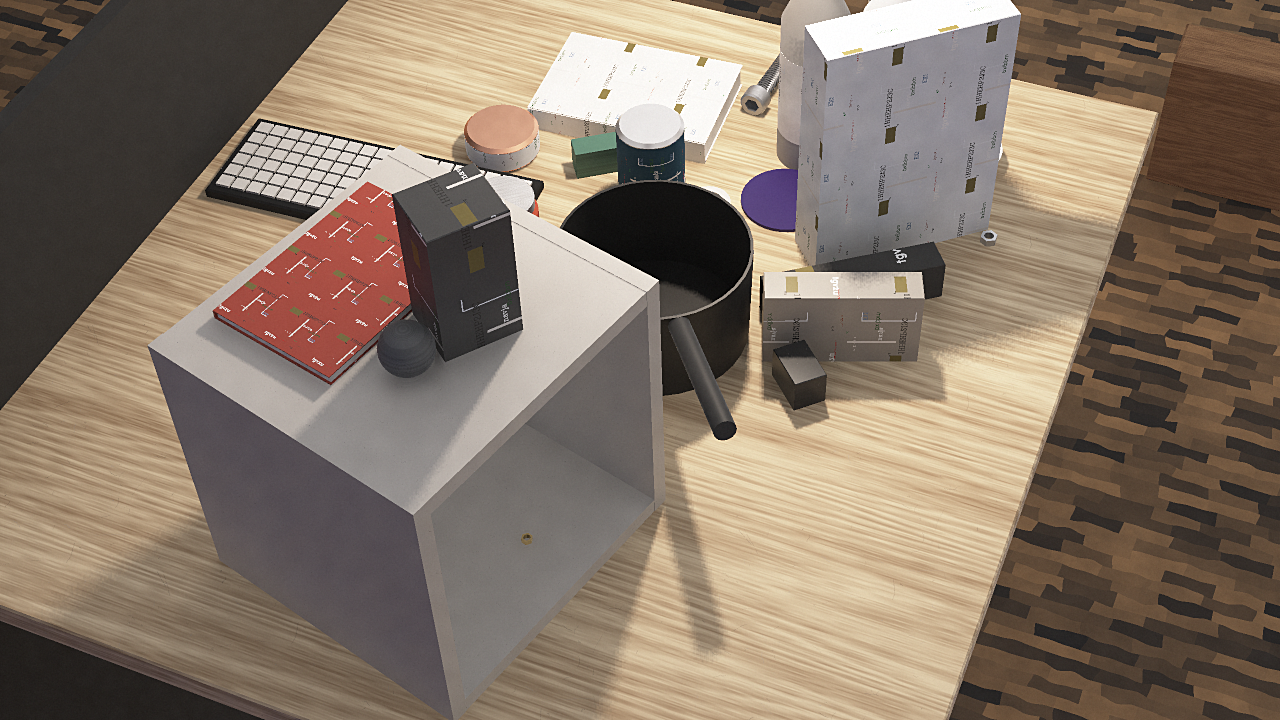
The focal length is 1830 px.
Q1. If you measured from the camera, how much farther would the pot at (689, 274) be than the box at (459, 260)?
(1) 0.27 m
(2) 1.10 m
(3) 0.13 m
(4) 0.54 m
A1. (4)

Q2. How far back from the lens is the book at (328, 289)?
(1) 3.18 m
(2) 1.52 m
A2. (2)

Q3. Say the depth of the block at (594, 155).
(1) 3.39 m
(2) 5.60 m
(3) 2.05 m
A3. (3)

